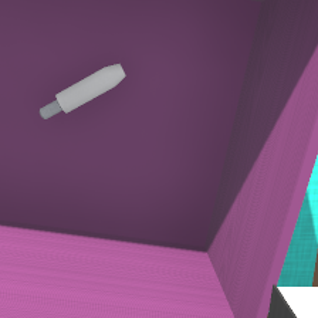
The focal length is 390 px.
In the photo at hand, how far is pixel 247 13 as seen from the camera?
18.7 cm

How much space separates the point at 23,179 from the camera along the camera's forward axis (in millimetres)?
195

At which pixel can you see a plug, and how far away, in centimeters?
[84, 91], 17.9 centimeters

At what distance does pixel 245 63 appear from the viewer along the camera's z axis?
7.56 inches

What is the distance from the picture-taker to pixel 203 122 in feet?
0.645

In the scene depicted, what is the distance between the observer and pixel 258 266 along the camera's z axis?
137mm

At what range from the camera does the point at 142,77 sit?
0.189 meters

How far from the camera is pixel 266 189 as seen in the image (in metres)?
0.143
